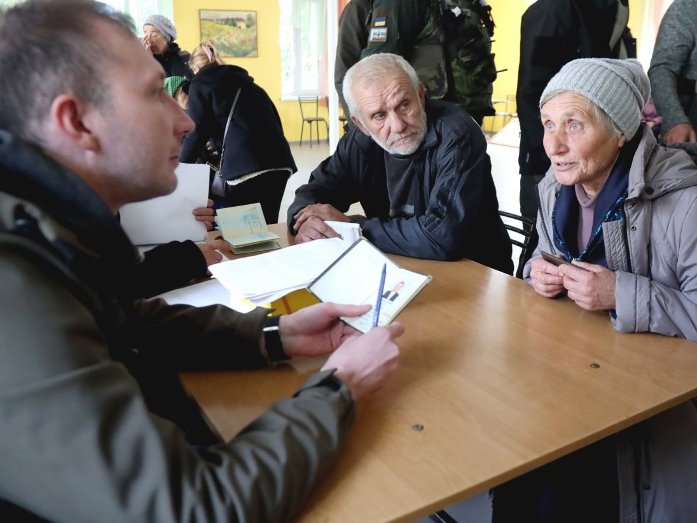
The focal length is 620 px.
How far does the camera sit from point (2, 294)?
66cm

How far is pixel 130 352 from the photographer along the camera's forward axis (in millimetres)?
923

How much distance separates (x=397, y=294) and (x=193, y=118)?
1949 millimetres

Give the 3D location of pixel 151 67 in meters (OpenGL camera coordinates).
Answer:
(-0.30, 0.30, -0.94)

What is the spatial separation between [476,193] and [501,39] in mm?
9965

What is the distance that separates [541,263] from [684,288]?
1.03 ft

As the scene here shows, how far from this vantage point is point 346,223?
6.86 feet

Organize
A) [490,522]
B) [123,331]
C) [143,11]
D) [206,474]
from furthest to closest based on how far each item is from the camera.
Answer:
[143,11] → [490,522] → [123,331] → [206,474]

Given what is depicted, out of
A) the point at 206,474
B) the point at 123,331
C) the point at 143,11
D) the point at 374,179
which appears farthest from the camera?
the point at 143,11

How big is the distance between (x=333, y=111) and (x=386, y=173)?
384 centimetres

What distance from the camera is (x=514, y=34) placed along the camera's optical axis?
10759 mm

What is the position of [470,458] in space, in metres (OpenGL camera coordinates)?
(0.18, -0.28, -0.88)

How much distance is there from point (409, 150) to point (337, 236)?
1.36 ft

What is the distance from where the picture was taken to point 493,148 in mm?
9465

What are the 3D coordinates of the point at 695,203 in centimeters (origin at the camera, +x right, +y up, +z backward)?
(76, 13, -135)

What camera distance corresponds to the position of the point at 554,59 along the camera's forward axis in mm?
2835

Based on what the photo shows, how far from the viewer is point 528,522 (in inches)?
56.7

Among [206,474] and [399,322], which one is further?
[399,322]

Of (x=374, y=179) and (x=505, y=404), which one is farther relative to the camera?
(x=374, y=179)

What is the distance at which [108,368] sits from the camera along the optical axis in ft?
2.32

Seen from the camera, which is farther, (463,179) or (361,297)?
(463,179)

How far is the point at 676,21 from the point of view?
8.66 ft

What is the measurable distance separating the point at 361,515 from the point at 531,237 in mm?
1411
